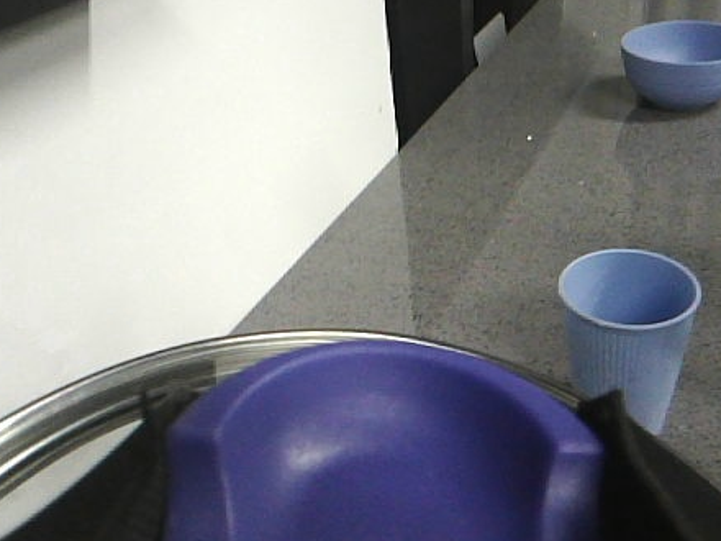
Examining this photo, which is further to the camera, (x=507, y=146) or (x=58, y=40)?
(x=507, y=146)

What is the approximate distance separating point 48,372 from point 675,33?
769 millimetres

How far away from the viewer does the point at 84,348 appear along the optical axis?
0.526 metres

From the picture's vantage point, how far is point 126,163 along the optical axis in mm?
526

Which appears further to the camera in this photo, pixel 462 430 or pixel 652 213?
pixel 652 213

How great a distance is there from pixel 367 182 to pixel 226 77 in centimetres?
26.6

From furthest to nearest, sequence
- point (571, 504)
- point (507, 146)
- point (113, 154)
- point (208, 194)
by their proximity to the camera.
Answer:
1. point (507, 146)
2. point (208, 194)
3. point (113, 154)
4. point (571, 504)

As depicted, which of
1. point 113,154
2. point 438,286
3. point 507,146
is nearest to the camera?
point 113,154

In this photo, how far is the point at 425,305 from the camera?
0.658 metres

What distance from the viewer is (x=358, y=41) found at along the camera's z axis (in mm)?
769

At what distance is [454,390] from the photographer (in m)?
0.104

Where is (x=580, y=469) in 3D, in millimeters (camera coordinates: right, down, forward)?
(26, 23, 94)

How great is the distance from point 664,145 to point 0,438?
29.11 inches

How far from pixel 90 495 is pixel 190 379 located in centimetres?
18.2

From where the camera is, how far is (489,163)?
0.844 m

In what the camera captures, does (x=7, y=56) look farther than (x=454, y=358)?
Yes

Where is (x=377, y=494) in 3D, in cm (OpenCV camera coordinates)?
(0.2, 2.7, 9.9)

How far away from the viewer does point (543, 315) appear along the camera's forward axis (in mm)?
630

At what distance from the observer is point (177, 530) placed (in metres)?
0.088

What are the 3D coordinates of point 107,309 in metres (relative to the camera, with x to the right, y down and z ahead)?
(-0.165, 0.025, 0.536)

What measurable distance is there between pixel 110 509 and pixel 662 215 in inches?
27.97

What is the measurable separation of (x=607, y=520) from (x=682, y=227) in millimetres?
665

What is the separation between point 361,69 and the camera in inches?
30.95
